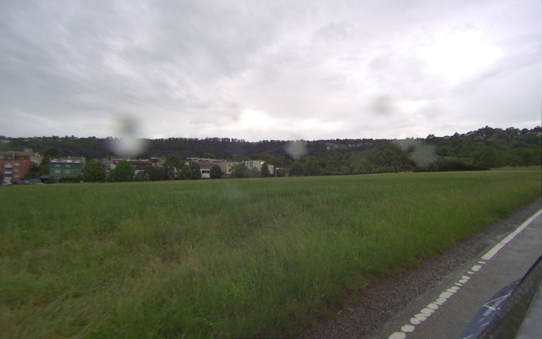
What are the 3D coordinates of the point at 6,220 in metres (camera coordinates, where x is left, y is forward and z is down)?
(4.74, 5.10, 0.96)

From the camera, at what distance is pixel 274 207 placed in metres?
8.43

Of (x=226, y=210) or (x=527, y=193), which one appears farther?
(x=527, y=193)

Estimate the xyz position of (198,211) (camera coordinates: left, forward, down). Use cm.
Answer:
(180, 726, 114)

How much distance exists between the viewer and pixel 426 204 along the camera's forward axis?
329 inches

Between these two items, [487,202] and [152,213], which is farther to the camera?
[487,202]

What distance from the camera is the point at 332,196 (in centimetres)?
965

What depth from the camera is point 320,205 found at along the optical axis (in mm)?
8606

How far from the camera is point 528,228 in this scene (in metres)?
7.07

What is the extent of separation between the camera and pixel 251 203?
26.2 feet

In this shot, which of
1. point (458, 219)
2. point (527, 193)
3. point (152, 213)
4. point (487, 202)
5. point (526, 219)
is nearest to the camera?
point (152, 213)

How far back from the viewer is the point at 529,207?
10998 mm

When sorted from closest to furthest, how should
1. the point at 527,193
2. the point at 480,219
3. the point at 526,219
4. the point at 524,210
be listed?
the point at 480,219 → the point at 526,219 → the point at 524,210 → the point at 527,193

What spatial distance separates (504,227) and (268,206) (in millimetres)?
6137

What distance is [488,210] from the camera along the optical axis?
8786mm

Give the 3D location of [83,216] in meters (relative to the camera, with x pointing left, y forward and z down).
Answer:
(3.82, 5.83, 1.00)

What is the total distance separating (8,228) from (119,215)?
74.4 inches

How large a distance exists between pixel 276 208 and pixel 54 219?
16.6ft

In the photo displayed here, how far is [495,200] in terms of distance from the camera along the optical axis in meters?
9.98

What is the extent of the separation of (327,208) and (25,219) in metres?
6.64

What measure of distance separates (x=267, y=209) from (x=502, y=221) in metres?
6.71

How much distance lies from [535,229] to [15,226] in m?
11.1

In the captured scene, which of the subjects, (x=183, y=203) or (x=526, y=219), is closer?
(x=183, y=203)
